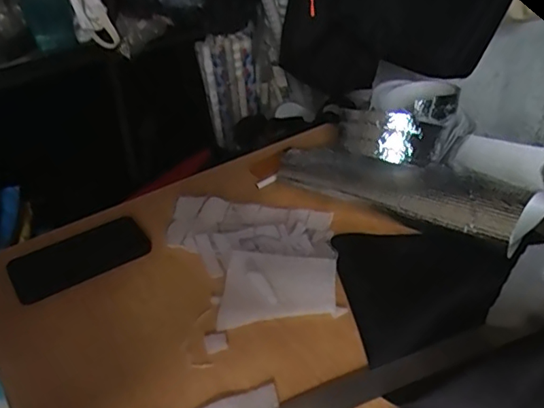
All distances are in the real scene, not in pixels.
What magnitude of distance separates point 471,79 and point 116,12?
0.93 metres

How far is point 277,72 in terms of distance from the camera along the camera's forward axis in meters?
1.56

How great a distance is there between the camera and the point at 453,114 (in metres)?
0.68

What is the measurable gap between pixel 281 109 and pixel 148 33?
1.501ft

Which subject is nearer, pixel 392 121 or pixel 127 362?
pixel 127 362

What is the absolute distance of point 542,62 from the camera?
1.10 metres

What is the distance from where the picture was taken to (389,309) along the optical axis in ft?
1.77

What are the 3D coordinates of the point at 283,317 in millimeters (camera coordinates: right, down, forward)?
(12, 115, 534)

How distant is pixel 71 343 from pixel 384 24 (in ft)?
2.89

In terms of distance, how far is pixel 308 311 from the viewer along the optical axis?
53.8 cm

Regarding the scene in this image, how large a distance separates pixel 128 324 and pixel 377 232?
1.019ft

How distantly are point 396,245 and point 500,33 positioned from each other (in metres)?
0.76

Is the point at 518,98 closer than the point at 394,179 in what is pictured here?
No

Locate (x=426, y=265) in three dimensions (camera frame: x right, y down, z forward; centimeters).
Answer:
(17.1, 6.9, 58.7)

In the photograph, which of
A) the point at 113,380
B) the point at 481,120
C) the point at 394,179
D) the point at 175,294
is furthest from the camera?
the point at 481,120

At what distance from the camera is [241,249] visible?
0.60 metres

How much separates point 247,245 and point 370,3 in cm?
69.8

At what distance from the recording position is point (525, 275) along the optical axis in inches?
21.25

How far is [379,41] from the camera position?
3.645 ft

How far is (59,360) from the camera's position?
50.0cm

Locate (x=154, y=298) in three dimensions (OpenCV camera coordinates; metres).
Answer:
(-0.127, 0.102, 0.563)

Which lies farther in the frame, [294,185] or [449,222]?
[294,185]

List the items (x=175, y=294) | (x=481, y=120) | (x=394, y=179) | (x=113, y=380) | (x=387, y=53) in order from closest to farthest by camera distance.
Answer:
(x=113, y=380) → (x=175, y=294) → (x=394, y=179) → (x=387, y=53) → (x=481, y=120)
